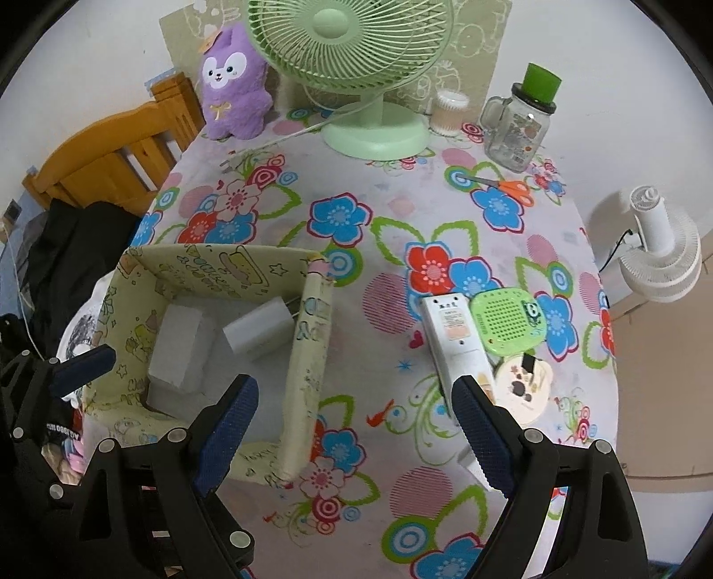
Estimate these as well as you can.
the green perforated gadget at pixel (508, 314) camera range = 255 mm
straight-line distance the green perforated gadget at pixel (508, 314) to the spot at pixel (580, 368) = 128 mm
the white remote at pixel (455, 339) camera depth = 233 mm
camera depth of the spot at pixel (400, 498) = 202 mm
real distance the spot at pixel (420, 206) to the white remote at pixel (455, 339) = 178 mm
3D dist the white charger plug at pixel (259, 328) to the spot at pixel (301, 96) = 461 mm
